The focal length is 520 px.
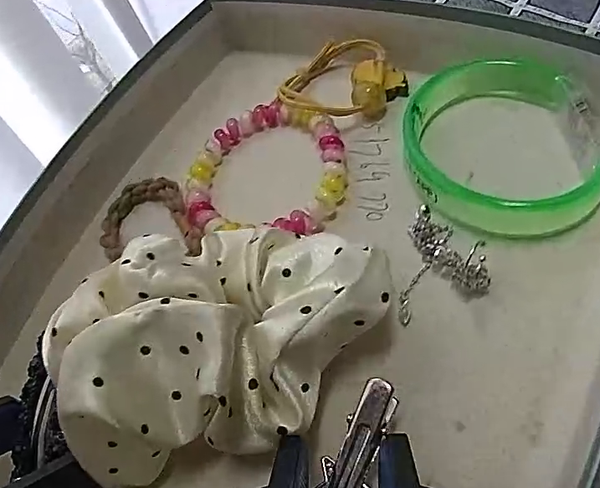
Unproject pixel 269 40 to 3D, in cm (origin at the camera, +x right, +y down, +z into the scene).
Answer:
(-1.6, -10.2, 24.2)

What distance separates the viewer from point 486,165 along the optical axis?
0.17 meters

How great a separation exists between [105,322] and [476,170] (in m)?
0.13

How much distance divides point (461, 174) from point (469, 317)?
5.5 centimetres

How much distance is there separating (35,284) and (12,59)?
16.93 inches

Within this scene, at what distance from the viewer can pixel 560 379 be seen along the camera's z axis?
0.13m

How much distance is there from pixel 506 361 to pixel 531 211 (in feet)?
0.15

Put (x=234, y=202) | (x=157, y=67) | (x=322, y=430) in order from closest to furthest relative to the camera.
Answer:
(x=322, y=430) → (x=234, y=202) → (x=157, y=67)

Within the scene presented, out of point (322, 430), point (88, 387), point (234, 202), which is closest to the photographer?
point (88, 387)

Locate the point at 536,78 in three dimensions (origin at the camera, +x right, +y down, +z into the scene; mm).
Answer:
(89, -67, 177)

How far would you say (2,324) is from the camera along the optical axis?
18.9 cm

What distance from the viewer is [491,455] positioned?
122 millimetres

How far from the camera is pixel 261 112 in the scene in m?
0.21

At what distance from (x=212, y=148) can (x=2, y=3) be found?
1.454 feet

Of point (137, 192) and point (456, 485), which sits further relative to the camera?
point (137, 192)

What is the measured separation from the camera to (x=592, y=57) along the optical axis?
15.9cm

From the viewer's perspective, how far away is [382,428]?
122 millimetres

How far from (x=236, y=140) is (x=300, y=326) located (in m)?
0.11

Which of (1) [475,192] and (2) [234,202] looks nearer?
(1) [475,192]

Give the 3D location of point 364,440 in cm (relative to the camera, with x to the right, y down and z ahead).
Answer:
(1.6, 4.8, 11.9)

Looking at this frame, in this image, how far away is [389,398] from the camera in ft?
0.41

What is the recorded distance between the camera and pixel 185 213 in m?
0.20

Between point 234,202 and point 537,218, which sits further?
point 234,202
